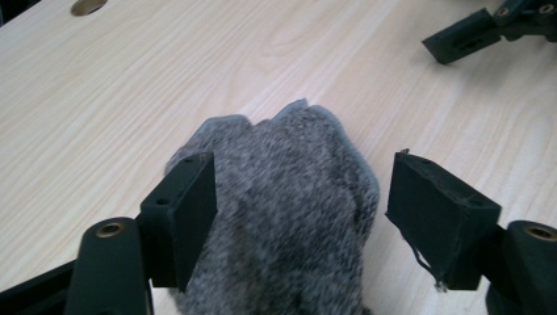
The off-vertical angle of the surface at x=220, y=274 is 80°.
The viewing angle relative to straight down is 31°.
